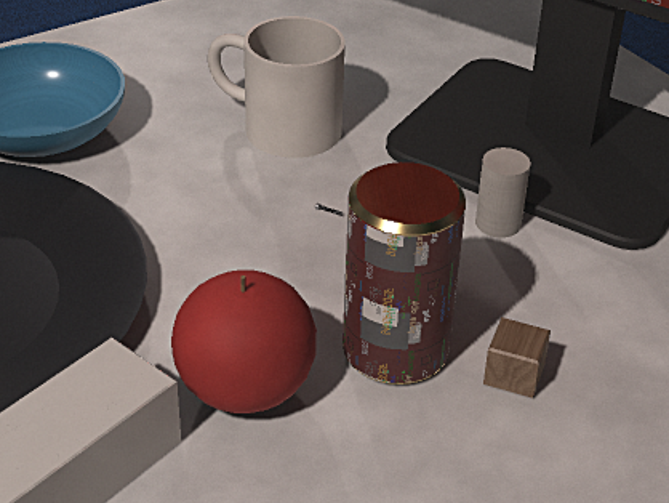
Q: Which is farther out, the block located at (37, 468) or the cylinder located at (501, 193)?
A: It would be the cylinder.
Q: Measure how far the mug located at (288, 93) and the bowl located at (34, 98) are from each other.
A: Best guess: 21 centimetres.
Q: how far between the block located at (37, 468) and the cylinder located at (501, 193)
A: I get 36 centimetres.
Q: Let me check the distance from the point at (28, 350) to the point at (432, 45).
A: Straight line: 47 centimetres.
